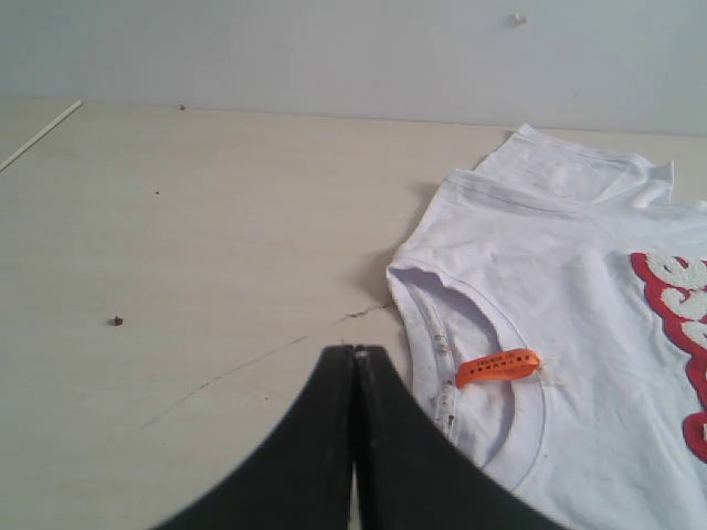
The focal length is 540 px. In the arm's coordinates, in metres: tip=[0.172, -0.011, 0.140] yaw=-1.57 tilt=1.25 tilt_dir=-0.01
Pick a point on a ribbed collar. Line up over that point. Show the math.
Ribbed collar: pixel (410, 319)
Spot straight below the gripper: below the image
Error right in the image ≈ 0.046 m
Error up in the image ≈ 0.190 m
Image right, in the arm's axes = (cos(yaw), sin(yaw)) = (cos(-1.57), sin(-1.57)) = (0.001, -1.000)
Image up, in the arm's axes = (-sin(yaw), cos(yaw)) = (1.000, 0.001)
Move = error right × image right + error up × image up = 0.046 × (0.001, -1.000) + 0.190 × (1.000, 0.001) = (0.190, -0.046) m
Goal = tip + move = (0.172, -0.011) + (0.190, -0.046) = (0.362, -0.057) m
Length of the move = √(0.190² + (-0.046)²) = 0.195 m
Lined up before the move (within 0.02 m)? 0.195 ≥ 0.02, so no
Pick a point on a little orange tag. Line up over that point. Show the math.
Little orange tag: pixel (498, 366)
Spot straight below the gripper: below the image
Error right in the image ≈ 0.092 m
Error up in the image ≈ 0.135 m
Image right, in the arm's axes = (cos(yaw), sin(yaw)) = (cos(-1.57), sin(-1.57)) = (0.001, -1.000)
Image up, in the arm's axes = (-sin(yaw), cos(yaw)) = (1.000, 0.001)
Move = error right × image right + error up × image up = 0.092 × (0.001, -1.000) + 0.135 × (1.000, 0.001) = (0.135, -0.092) m
Goal = tip + move = (0.172, -0.011) + (0.135, -0.092) = (0.307, -0.103) m
Length of the move = √(0.135² + (-0.092)²) = 0.163 m
Lined up before the move (within 0.02 m)? 0.163 ≥ 0.02, so no
